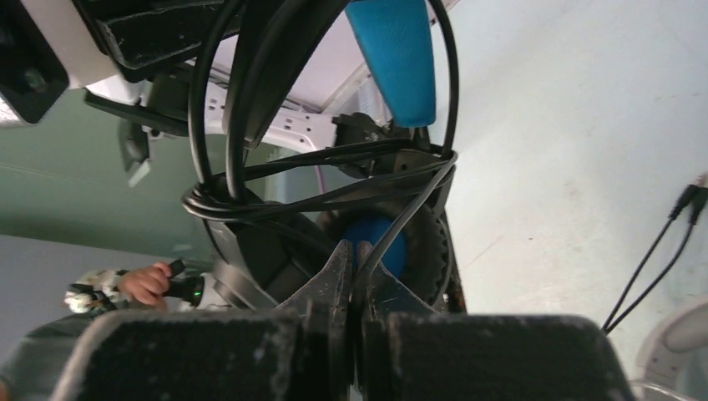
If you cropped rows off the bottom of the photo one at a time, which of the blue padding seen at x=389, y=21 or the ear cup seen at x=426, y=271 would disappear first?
the ear cup

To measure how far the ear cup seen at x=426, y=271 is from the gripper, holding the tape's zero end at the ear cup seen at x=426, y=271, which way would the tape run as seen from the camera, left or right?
left

